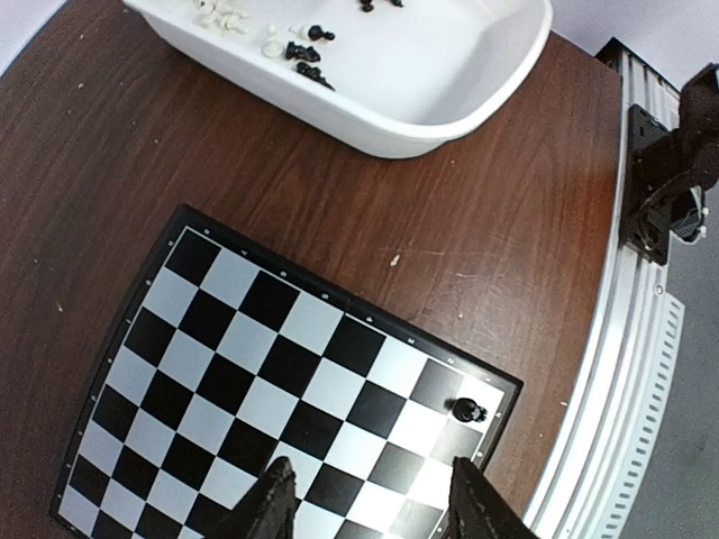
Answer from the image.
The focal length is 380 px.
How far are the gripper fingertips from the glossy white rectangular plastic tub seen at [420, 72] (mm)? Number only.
331
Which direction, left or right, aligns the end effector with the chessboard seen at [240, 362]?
left
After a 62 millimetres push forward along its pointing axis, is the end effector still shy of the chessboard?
yes
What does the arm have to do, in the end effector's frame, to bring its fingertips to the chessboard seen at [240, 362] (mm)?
86 to the left, 57 down, 126 forward
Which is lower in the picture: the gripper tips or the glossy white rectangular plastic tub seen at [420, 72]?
the gripper tips
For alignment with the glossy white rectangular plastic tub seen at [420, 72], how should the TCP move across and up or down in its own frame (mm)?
42 to the right, 134 up
